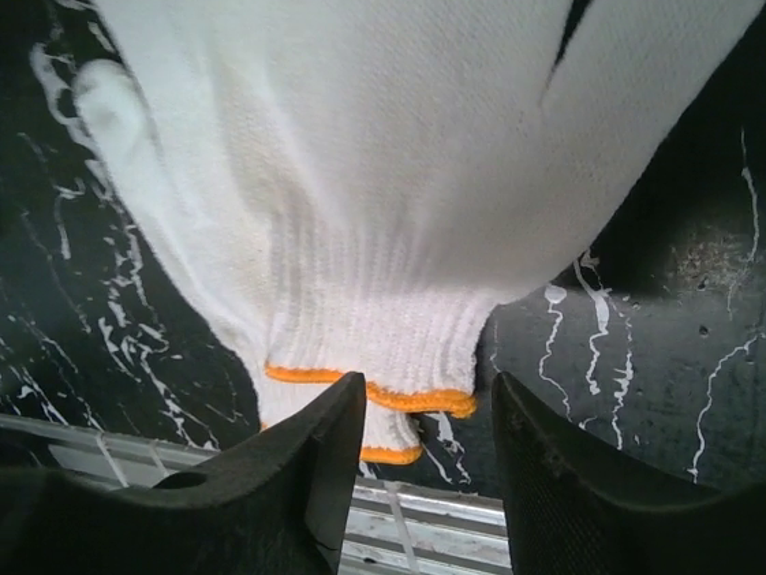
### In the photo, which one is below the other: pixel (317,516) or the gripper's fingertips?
pixel (317,516)

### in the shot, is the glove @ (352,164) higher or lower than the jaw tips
higher

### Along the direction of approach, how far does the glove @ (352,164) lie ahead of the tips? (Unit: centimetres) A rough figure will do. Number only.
6

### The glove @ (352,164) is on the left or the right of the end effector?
left

